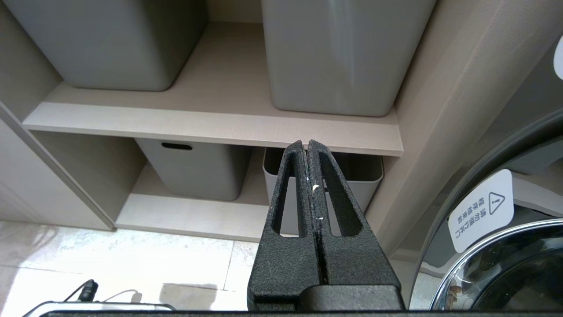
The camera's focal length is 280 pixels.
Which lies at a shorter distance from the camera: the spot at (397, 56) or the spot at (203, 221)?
spot at (397, 56)
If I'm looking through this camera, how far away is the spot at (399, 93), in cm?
53.8
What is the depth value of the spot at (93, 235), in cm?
87.2
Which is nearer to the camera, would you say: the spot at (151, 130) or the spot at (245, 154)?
spot at (151, 130)
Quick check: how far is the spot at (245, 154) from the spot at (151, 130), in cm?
38.3
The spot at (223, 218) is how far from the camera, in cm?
87.5
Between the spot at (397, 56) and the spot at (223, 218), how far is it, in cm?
66.4
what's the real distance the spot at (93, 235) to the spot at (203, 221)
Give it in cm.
34.8
